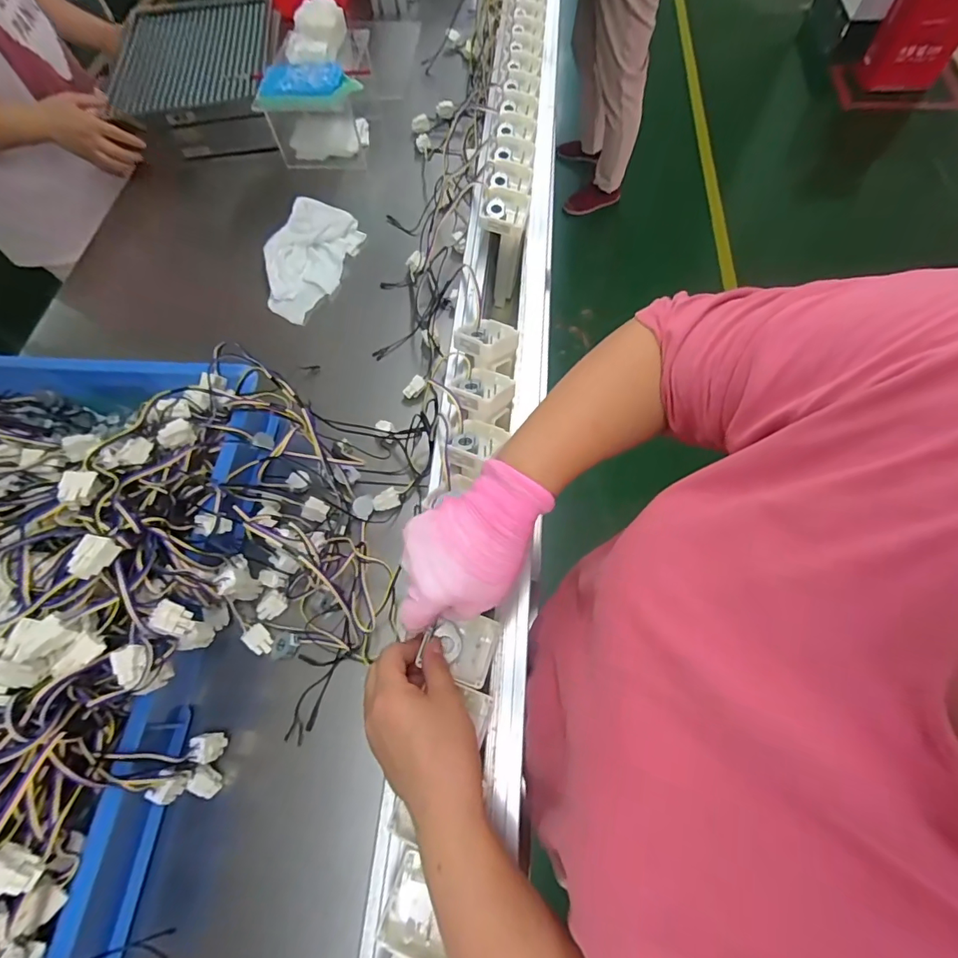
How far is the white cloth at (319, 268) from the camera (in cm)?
76.4
